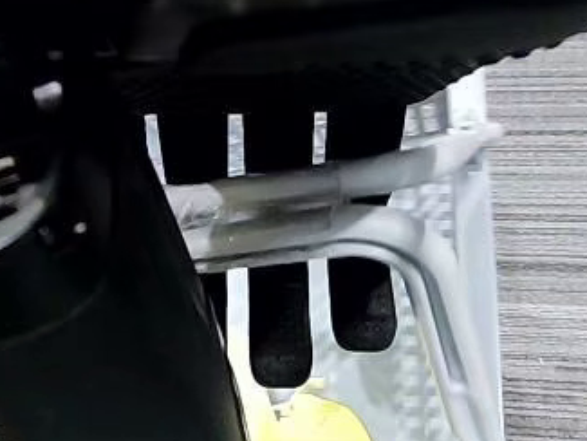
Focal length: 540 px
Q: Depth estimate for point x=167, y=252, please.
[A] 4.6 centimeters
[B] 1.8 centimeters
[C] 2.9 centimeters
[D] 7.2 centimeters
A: D
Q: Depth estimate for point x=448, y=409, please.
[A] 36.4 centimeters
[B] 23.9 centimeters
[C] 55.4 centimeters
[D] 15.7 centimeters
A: D
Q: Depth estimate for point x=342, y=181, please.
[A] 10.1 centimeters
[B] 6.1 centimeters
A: A
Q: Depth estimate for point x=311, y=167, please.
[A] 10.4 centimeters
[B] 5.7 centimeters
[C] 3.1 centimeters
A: A
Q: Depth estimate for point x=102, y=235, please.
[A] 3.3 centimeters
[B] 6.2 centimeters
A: B
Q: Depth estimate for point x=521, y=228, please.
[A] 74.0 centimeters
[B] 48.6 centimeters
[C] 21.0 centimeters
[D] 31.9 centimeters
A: A
